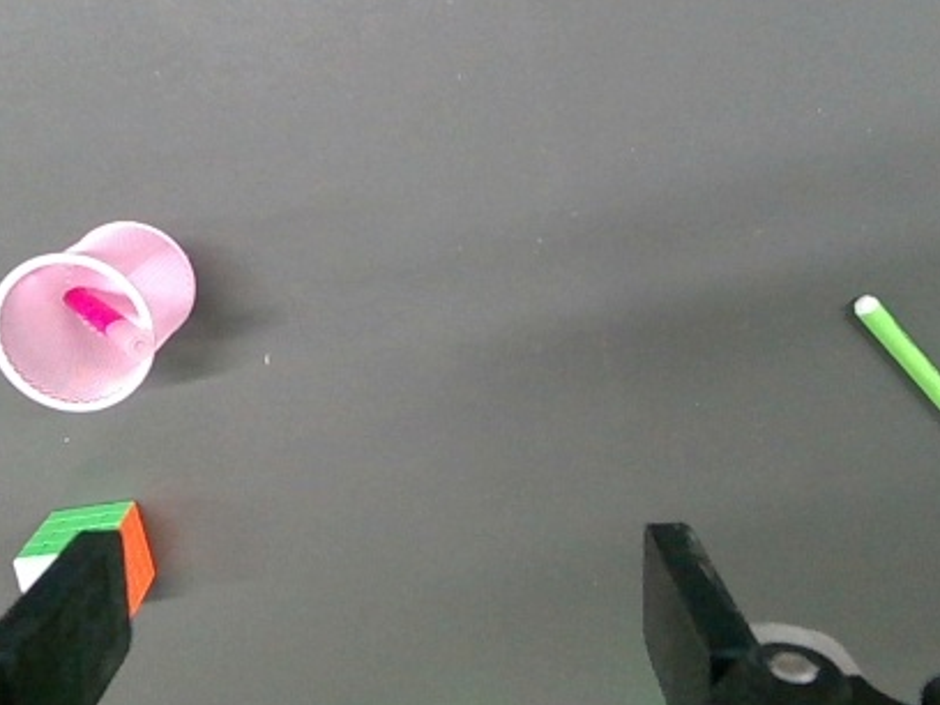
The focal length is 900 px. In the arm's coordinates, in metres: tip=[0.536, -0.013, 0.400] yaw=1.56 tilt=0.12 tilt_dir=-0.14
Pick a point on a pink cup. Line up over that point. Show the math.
Pink cup: at (81, 316)
Spot straight below the gripper: (438, 211)
Gap right in the picture ≈ -0.221 m
Gap up in the picture ≈ -0.058 m
Picture right, in the arm's axes = (cos(yaw), sin(yaw)) = (cos(1.56), sin(1.56)) = (0.011, 1.000)
Picture up, in the arm's axes = (-sin(yaw), cos(yaw)) = (-1.000, 0.011)
Move = gap right × picture right + gap up × picture up = -0.221 × (0.011, 1.000) + (-0.058) × (-1.000, 0.011) = (0.056, -0.222) m
Target = tip + move = (0.536, -0.013) + (0.056, -0.222) = (0.592, -0.235) m
Length of the move = √(0.056² + (-0.222)²) = 0.229 m
Lined up already (within 0.02 m)? 0.229 ≥ 0.02, so no
